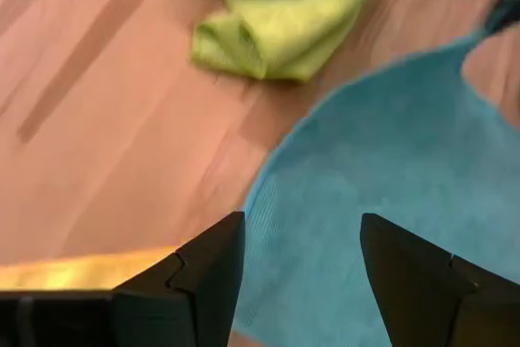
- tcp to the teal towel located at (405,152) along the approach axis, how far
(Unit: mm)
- 168 millimeters
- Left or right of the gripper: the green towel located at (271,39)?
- left
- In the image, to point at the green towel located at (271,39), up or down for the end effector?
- up
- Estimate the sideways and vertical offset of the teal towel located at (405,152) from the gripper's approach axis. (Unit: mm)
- right: 96 millimeters, then down: 23 millimeters
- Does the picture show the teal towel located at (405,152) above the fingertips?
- yes
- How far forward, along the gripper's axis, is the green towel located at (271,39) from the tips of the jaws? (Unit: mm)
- 133 millimeters
